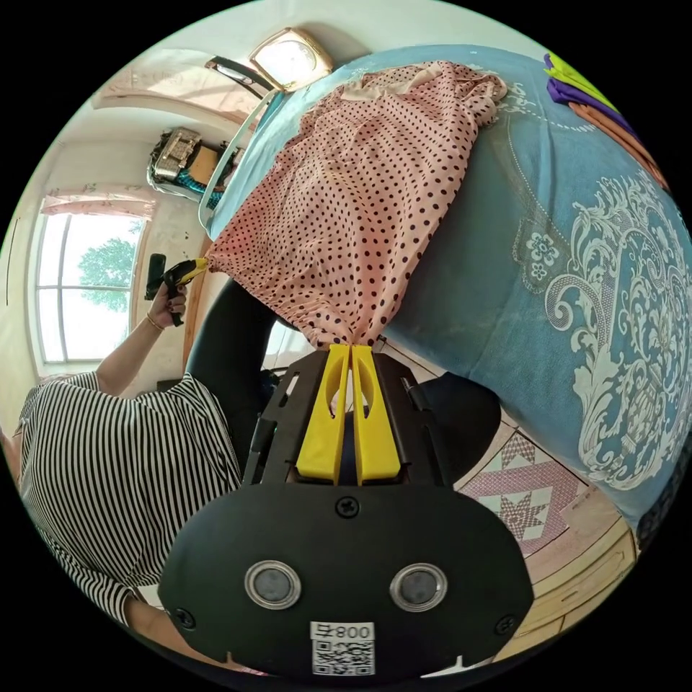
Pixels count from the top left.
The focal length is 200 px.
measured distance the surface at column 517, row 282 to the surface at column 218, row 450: 17.3 in
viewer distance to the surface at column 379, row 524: 1.6 in
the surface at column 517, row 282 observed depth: 6.0 in
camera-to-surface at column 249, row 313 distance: 16.1 in
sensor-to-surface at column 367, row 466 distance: 2.4 in
